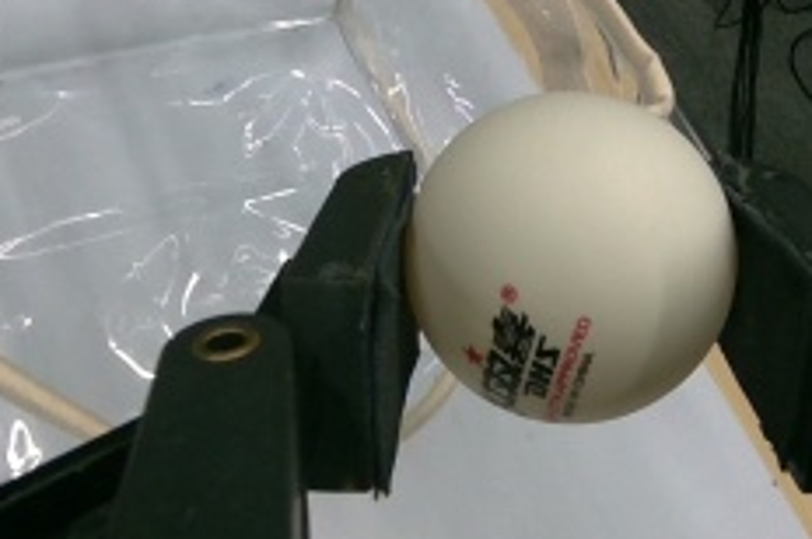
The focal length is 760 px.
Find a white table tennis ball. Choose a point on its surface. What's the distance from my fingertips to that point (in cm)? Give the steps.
Where the fingertips would meet: pixel (559, 215), depth ≈ 11.2 cm
White table tennis ball: pixel (568, 232), depth ≈ 7.7 cm
Ahead = object depth - fingertip depth = 7.7 - 11.2 = -3.5 cm
Right of the fingertips ≈ -0.2 cm
Down from the fingertips ≈ 0.0 cm
Distance = sqrt(ahead^2 + right^2 + down^2) = sqrt((-3.5)^2 + (-0.2)^2 + 0.0^2) = 3.5 cm
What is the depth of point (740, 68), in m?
1.530
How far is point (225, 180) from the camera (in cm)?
36.9
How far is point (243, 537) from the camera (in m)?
0.048
